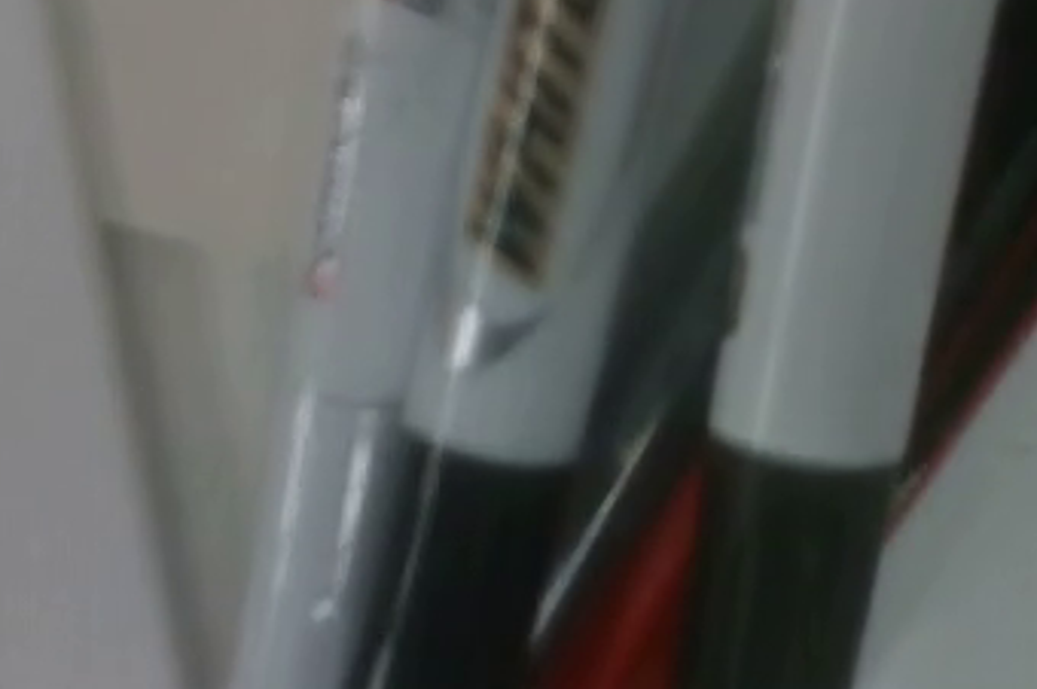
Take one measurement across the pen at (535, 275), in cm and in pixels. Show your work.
True size ≈ 1.4 cm
Endpoints: (452, 255), (615, 295)
Size in pixels = √((615 - 452)² + (295 - 255)²) = 168 px
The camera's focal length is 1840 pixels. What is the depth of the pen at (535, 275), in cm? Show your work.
Distance = focal length × true size / size in pixels = 1840 × 1.4 / 168 = 15.3 cm
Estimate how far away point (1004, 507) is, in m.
0.180
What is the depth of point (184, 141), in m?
0.170
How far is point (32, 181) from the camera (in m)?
0.171
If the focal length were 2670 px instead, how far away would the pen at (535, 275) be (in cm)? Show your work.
Distance = focal length × true size / size in pixels = 2670 × 1.4 / 168 = 22.2 cm
